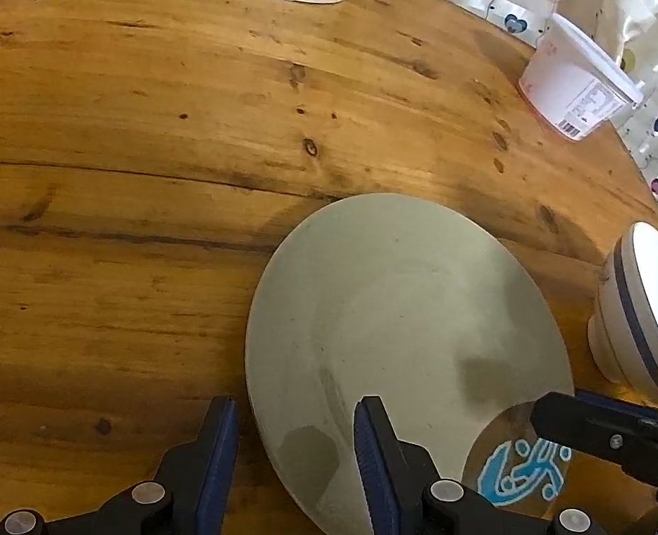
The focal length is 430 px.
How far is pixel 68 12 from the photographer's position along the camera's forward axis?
0.198 meters

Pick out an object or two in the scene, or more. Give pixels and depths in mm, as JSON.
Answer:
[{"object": "grey plate", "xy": [408, 349], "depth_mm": 159}]

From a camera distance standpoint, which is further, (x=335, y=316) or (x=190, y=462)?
(x=335, y=316)

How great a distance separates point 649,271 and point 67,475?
273mm

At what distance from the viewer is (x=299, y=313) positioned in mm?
141

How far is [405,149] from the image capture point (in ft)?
0.781

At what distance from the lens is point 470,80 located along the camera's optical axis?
336 mm

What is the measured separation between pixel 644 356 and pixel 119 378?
225 millimetres

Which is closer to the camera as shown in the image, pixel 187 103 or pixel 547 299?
pixel 187 103

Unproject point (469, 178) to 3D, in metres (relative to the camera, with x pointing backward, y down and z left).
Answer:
(-0.250, -0.054, -0.086)

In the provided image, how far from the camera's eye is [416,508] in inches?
2.88

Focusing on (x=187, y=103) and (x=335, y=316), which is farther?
(x=187, y=103)

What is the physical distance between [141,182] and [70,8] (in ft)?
0.529

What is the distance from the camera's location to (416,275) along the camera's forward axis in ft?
0.570

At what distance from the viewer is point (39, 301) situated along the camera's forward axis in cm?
12.2

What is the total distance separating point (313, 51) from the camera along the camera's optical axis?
0.257m

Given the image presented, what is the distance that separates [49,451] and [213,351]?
0.065 meters

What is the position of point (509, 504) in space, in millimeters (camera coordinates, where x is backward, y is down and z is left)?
(-136, 87, -70)
